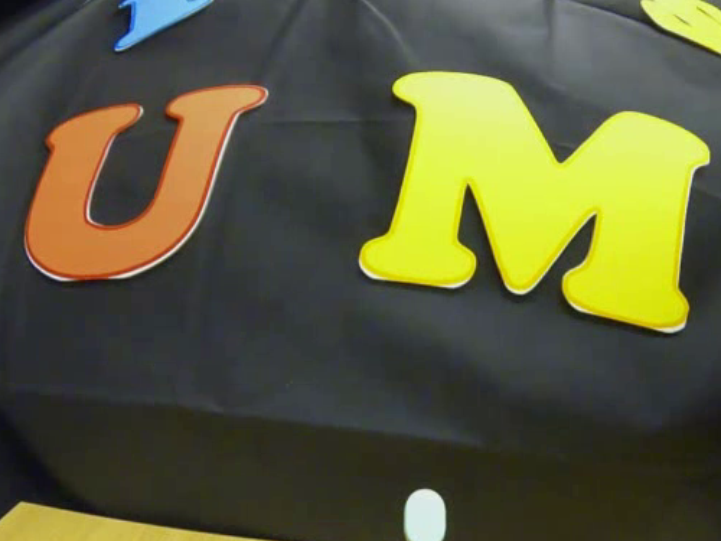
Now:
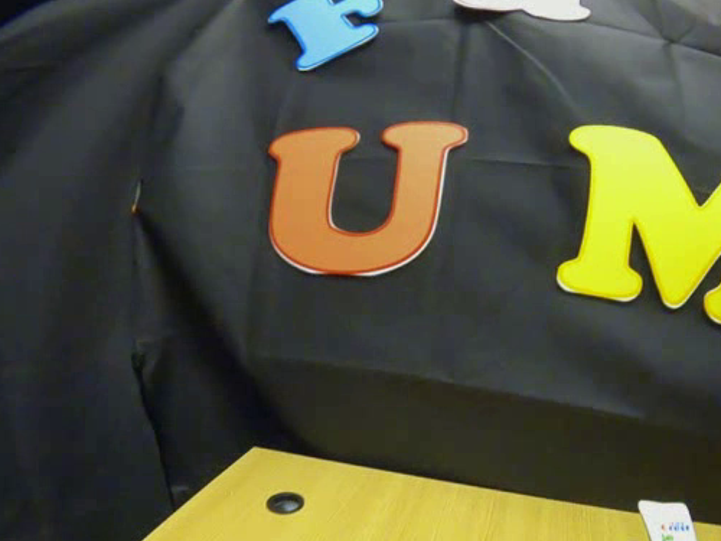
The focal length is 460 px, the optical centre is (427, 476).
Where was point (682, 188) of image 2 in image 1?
[538, 141]
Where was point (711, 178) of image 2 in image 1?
[578, 131]
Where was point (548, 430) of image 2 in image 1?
[354, 467]
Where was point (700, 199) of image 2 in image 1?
[560, 155]
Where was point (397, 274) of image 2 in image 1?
[156, 273]
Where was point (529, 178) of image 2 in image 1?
[336, 138]
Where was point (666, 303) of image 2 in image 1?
[510, 288]
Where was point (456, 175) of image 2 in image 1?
[242, 143]
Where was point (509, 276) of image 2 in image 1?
[298, 264]
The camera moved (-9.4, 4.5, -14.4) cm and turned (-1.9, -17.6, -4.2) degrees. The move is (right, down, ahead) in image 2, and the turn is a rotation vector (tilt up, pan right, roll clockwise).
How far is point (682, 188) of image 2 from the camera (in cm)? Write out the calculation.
In image 1: (538, 141)
Lens distortion: too large to triangulate
Depth ≈ 42.2 cm
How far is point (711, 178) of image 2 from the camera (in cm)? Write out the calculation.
In image 1: (578, 131)
Lens distortion: too large to triangulate
Depth ≈ 40.3 cm
